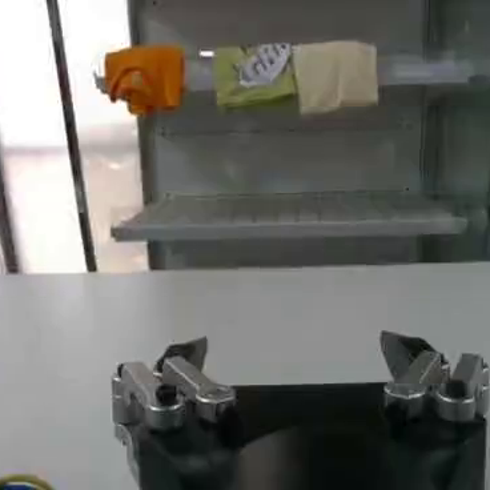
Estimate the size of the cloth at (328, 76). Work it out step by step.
True size ≈ 18.3 cm
Edges: (296, 80), (375, 72)
Apparent size = √((375 - 296)² + (80 - 72)²) = 79 px
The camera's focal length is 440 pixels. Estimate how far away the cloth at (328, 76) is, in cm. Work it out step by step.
Depth = focal length · true size / apparent size = 440 · 18.3 / 79 = 101.9 cm
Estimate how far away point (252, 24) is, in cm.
134.7
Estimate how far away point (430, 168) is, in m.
1.407
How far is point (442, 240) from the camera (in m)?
1.400
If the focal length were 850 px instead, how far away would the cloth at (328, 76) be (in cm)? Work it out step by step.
Depth = focal length · true size / apparent size = 850 · 18.3 / 79 = 196.9 cm
